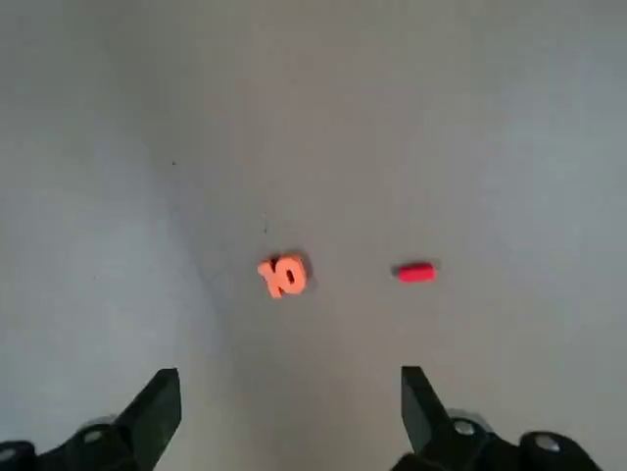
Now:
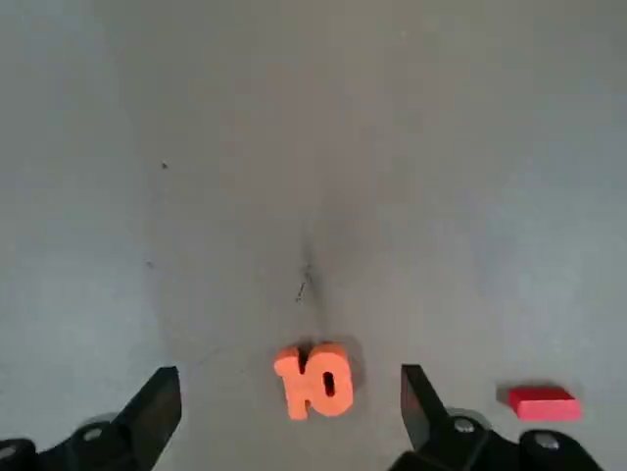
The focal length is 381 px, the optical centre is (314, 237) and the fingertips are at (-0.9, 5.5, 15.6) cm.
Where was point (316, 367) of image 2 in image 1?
[282, 268]
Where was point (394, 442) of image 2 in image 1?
[334, 305]
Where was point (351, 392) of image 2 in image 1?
[303, 279]
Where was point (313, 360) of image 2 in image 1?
[280, 264]
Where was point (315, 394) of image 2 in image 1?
[283, 283]
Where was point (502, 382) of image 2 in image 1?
[392, 264]
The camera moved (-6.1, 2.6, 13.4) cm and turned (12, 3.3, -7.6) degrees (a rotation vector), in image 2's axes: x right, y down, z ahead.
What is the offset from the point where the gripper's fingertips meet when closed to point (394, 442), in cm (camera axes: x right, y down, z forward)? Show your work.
Same point in image 1: (334, 305)
Lens distortion: small
With the camera's turn undone = (334, 305) rotated by (-12, -3.3, 7.6) degrees = (297, 392)
Disparity in x = 297 - 394 = -97 px
Pixels from centre = 297 - 314 = -17 px
Depth = (focal length * move right - pixels from centre * move ahead) / disparity = (381 * (-6.1) - (-17) * 13.4) / (-97) = (-2324.1 - (-227.8)) / (-97) = -2096.3 / (-97) = 21.6 cm
Right of the camera = (x - centre x) * depth / focal length = (394 - 314) * 21.6 / 381 = 4.5 cm
Down from the camera = (y - centre y) * depth / focal length = (442 - 237) * 21.6 / 381 = 11.6 cm
From the fingertips = (right, down, depth) - fingertips = (4.5, 11.6, 21.6) - (-0.9, 5.5, 15.6) = (5.4, 6.1, 6.0) cm
If I closed now, would that point be between the fingertips? no
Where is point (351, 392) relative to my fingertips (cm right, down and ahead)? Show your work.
Same point in image 1: (303, 279)
Lens distortion: small
With the camera's turn undone = (303, 279) rotated by (-12, -3.3, 7.6) degrees = (269, 360)
Disparity in x = 269 - 351 = -82 px
Pixels from centre = 269 - 314 = -45 px
Depth = (focal length * move right - pixels from centre * move ahead) / disparity = (381 * (-6.1) - (-45) * 13.4) / (-82) = (-2324.1 - (-603)) / (-82) = -1721.1 / (-82) = 21.0 cm
Right of the camera = (x - centre x) * depth / focal length = (351 - 314) * 21.0 / 381 = 2.0 cm
Down from the camera = (y - centre y) * depth / focal length = (392 - 237) * 21.0 / 381 = 8.5 cm
From the fingertips = (right, down, depth) - fingertips = (2.0, 8.5, 21.0) - (-0.9, 5.5, 15.6) = (2.9, 3.0, 5.4) cm
If I closed now, would that point be between the fingertips? no
